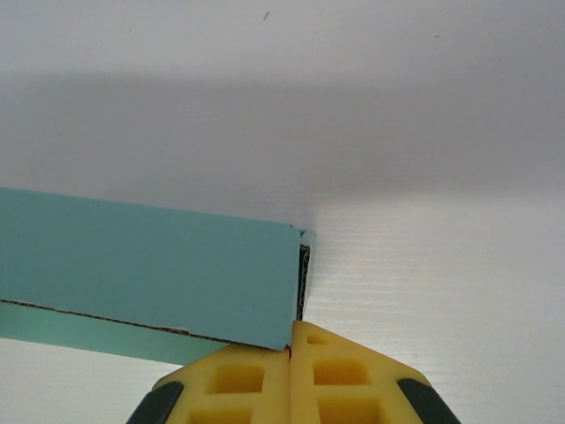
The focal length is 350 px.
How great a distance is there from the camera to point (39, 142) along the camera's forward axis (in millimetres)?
226

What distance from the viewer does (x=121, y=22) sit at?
0.723ft

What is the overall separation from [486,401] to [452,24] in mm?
205

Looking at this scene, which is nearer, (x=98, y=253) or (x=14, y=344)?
(x=98, y=253)

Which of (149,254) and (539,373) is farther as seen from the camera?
(539,373)

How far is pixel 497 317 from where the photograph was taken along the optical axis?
18.1cm

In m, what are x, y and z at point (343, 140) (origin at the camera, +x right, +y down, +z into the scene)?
(0.034, -0.040, 0.196)

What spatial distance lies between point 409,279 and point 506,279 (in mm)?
50

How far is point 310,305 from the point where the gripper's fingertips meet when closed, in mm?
104

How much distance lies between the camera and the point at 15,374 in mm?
223

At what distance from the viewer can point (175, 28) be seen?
8.45 inches

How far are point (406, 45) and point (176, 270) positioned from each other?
0.602 feet

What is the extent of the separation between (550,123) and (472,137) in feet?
0.128

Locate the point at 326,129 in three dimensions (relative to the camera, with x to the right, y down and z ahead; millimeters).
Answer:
(24, -47, 198)

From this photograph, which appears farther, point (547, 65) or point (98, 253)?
point (547, 65)

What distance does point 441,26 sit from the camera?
19.0 cm

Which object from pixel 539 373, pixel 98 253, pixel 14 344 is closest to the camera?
pixel 98 253

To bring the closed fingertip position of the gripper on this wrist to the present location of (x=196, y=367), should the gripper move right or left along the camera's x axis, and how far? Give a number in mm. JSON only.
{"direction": "left", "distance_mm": 19}

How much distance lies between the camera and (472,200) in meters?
0.185

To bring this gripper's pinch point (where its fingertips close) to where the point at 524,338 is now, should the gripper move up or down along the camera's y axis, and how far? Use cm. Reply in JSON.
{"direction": "down", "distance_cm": 3.1}

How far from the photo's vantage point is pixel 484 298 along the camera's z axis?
0.182 meters

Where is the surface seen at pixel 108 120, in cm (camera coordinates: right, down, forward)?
(-11.3, -5.8, 21.9)

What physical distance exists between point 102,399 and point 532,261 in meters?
0.263

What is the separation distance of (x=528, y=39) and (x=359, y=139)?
0.103m

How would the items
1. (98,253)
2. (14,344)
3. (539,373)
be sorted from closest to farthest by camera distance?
1. (98,253)
2. (539,373)
3. (14,344)

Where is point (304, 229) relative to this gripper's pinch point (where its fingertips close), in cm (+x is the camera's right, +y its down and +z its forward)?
(1.0, -2.5, 10.4)

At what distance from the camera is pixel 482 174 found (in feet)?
0.605
